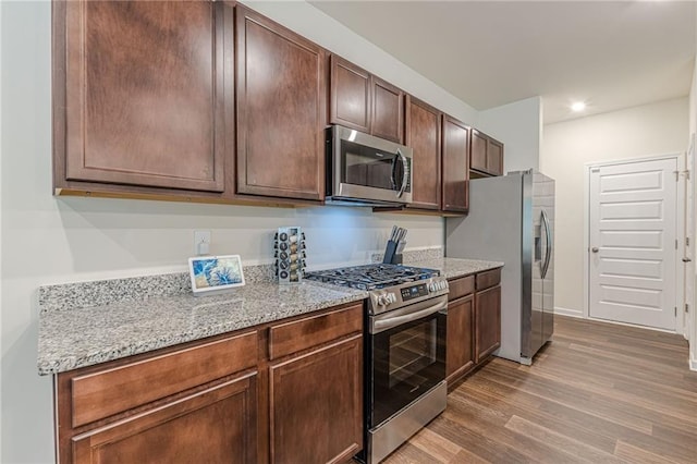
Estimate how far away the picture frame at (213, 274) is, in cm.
164.9
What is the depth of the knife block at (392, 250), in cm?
271.1
